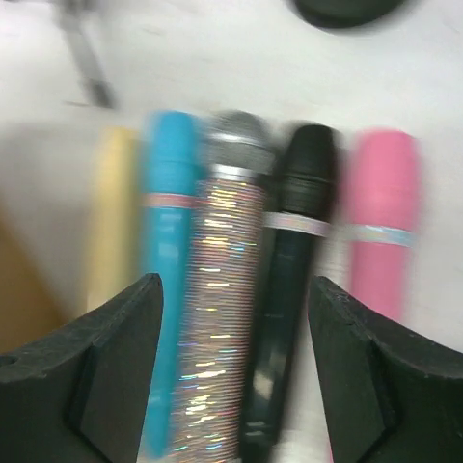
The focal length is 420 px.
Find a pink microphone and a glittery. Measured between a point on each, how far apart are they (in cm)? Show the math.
Pink microphone: at (382, 182), depth ≈ 25.1 cm
Glittery: at (215, 338), depth ≈ 26.7 cm
Gap across the image ≈ 14.0 cm
Depth gap = 26.7 − 25.1 = 1.6 cm
Distance = √(gap across the image² + depth gap²) = √(14.0² + 1.6²) = 14.1 cm
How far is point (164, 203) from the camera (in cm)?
28.3
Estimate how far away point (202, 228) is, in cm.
27.5
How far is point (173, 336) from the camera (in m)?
0.274
